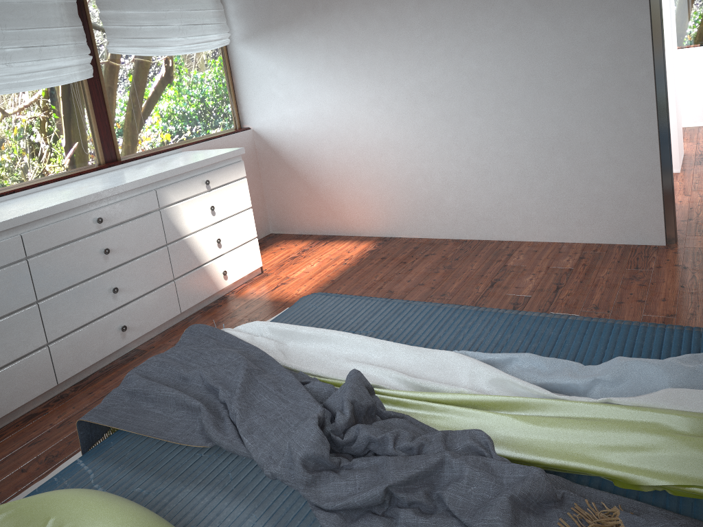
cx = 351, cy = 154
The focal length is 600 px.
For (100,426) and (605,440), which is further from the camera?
(100,426)

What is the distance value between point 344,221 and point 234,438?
3.15 meters

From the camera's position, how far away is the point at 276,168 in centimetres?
492

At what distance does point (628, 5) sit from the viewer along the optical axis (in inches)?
132

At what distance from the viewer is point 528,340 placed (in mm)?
2087

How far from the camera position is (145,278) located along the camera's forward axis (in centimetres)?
327

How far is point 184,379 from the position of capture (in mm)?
1924

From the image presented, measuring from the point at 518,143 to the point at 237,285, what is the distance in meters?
2.04

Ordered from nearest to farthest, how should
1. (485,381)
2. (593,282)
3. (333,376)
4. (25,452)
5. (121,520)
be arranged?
(121,520), (485,381), (333,376), (25,452), (593,282)

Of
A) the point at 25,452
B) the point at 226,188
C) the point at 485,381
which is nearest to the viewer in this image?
the point at 485,381

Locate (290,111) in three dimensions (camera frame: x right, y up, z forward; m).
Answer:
(-0.48, 0.34, 4.72)

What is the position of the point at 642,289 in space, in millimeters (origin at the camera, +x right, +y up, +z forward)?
(1464, -677, 3016)

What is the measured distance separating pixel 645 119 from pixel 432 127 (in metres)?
1.33

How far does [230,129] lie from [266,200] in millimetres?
666

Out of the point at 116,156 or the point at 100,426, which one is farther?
the point at 116,156

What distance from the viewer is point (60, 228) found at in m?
2.86

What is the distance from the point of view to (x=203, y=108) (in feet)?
15.3

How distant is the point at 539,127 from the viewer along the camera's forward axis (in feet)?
12.3

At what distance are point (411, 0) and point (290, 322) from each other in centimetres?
238

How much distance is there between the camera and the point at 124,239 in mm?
3160

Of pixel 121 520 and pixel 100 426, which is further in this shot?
pixel 100 426

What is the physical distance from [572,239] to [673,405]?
2405 millimetres

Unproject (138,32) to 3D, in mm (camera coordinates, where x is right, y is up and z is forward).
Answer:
(-1439, 826, 4044)
